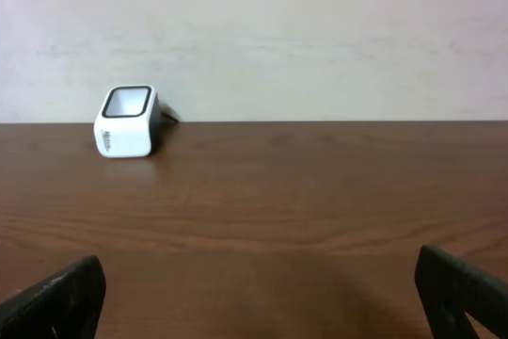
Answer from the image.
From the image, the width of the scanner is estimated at 9.0 cm.
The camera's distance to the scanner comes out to 47.4 cm.
